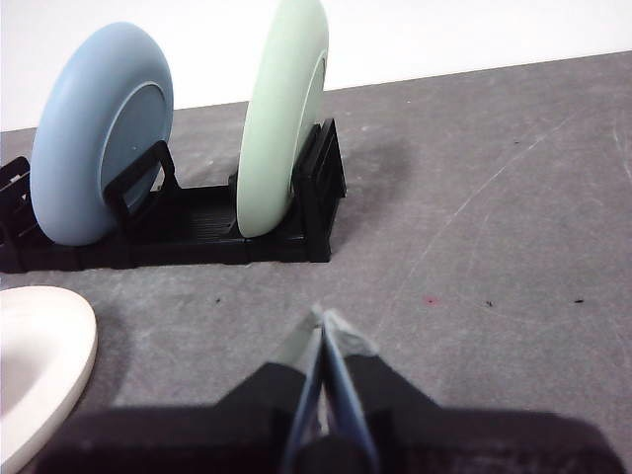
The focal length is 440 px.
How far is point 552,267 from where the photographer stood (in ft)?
1.010

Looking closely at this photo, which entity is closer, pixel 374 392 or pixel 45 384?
pixel 374 392

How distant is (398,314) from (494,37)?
21.79 inches

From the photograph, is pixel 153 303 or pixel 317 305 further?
pixel 153 303

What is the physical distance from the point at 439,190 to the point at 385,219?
0.219 feet

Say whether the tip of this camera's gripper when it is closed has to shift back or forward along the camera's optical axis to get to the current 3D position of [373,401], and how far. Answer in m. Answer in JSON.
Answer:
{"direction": "back", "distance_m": 0.053}

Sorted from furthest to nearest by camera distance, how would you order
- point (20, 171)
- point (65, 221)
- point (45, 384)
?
point (20, 171)
point (65, 221)
point (45, 384)

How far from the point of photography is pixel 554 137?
0.464 m

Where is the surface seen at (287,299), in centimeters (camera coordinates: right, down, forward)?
(-2.7, 4.8, 33.0)

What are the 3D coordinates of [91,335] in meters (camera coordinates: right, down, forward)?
(-0.153, 0.066, 0.295)

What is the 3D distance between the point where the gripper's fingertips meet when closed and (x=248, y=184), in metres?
0.171

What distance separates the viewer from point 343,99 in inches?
27.51

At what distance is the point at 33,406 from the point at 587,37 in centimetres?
78.4

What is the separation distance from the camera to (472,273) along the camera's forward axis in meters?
0.318

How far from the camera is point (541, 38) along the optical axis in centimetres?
66.1

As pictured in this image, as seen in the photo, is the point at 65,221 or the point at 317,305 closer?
the point at 317,305

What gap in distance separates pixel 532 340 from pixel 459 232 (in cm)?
11.8

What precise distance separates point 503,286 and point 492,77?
46.0cm

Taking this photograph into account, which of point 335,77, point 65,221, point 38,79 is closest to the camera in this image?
point 65,221

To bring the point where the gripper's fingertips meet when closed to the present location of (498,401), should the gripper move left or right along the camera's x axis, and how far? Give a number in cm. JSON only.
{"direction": "right", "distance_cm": 9.1}

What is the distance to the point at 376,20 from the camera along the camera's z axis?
686 mm

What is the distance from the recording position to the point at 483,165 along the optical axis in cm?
44.3

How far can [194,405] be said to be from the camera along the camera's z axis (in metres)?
0.266

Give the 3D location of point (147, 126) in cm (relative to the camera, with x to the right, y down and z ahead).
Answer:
(-16.0, -9.9, 40.6)

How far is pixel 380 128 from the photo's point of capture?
1.876ft

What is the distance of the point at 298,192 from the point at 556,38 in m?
0.552

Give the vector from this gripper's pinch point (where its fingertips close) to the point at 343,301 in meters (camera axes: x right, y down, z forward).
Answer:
(0.014, 0.021, 0.184)
